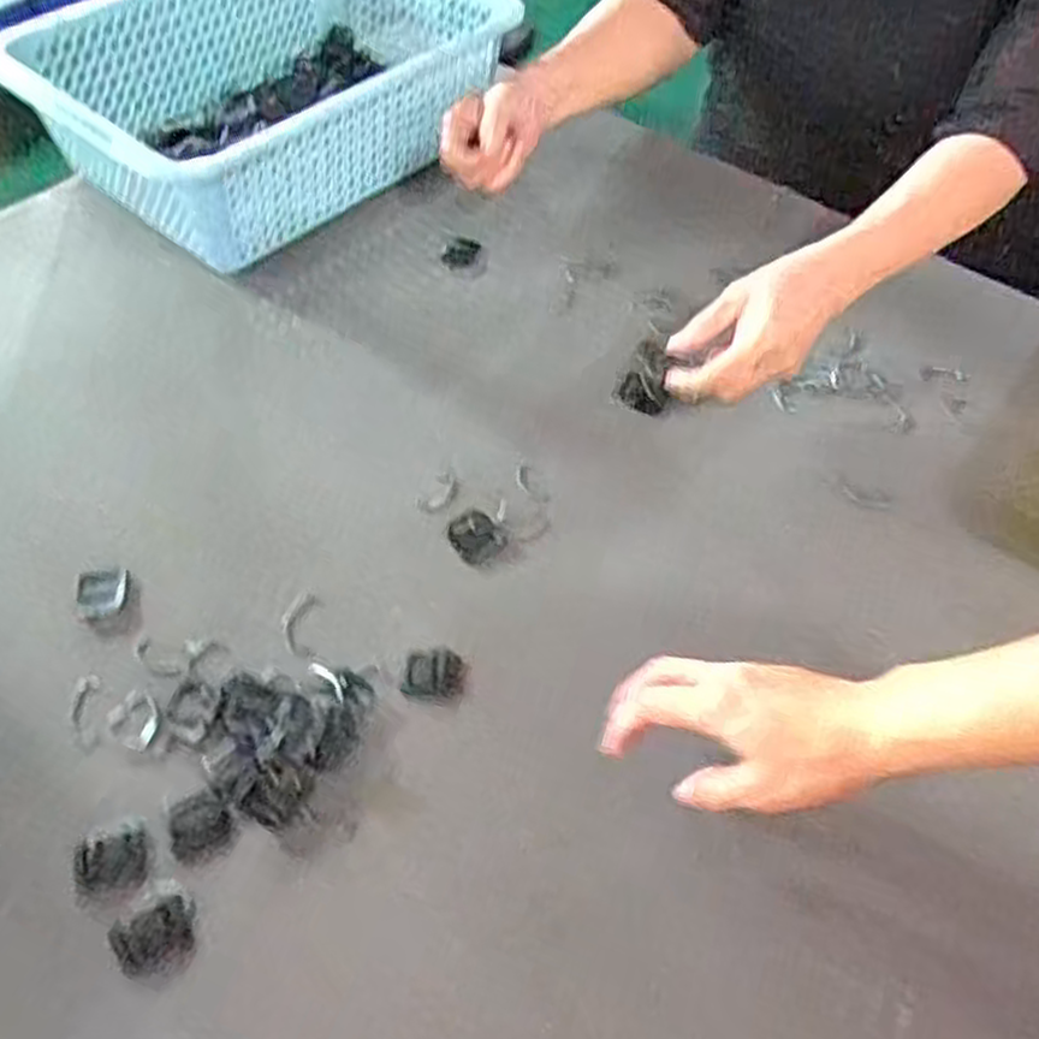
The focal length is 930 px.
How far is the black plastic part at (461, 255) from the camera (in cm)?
79.7
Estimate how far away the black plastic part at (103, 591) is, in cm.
57.6
